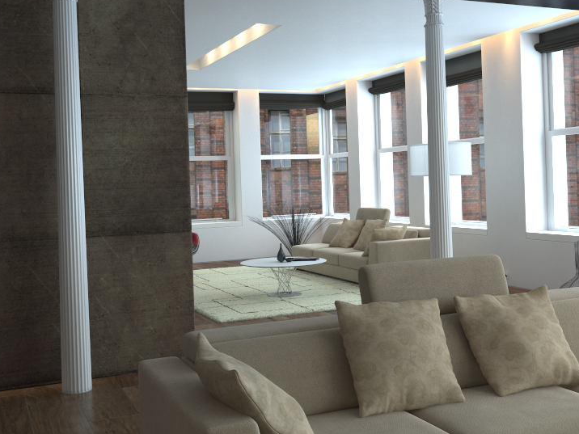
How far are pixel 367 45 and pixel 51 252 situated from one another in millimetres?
5178

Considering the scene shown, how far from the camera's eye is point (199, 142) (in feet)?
41.8

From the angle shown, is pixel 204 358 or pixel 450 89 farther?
pixel 450 89

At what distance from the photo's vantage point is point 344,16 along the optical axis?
7.16 metres

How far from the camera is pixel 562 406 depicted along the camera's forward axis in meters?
2.97

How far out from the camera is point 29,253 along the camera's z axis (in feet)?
16.1

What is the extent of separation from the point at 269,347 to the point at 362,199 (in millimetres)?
9054

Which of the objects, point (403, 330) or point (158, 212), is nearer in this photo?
point (403, 330)

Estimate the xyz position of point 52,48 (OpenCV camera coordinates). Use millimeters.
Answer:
(-1643, -1164, 4908)

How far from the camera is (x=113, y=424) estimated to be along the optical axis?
4112mm

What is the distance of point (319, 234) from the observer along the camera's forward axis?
13.3m

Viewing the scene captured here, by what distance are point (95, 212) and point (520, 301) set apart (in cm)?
299

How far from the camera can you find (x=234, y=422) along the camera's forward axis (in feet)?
7.52

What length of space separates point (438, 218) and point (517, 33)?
11.5 ft

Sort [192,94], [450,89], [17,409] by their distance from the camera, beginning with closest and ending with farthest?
[17,409] < [450,89] < [192,94]

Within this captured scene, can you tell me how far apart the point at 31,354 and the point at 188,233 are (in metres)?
1.36

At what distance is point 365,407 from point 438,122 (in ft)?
11.3

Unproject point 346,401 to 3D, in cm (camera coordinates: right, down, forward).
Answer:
(24, 76, 301)

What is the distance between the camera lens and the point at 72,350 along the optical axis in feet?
15.5

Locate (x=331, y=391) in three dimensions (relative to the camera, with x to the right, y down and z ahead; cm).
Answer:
(17, 72, 300)

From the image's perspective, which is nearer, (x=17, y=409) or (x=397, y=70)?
(x=17, y=409)

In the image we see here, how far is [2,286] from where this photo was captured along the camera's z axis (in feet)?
15.9

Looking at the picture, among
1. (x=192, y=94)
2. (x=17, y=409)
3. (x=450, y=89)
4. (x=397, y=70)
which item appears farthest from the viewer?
(x=192, y=94)
